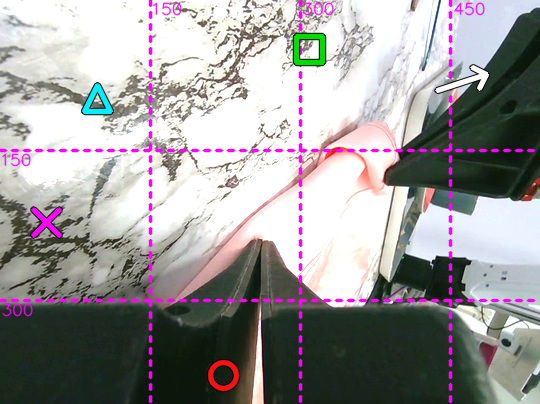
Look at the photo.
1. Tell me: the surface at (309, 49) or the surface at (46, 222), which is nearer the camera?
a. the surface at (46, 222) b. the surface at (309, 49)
a. the surface at (46, 222)
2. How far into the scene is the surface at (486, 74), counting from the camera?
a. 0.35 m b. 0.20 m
b. 0.20 m
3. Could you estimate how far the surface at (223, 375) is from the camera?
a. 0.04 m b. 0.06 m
b. 0.06 m
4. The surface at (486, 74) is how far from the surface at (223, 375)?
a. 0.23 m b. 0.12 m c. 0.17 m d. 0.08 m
a. 0.23 m
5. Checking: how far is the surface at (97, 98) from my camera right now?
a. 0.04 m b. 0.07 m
b. 0.07 m
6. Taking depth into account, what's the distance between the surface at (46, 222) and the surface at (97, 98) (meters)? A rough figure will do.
0.03 m.
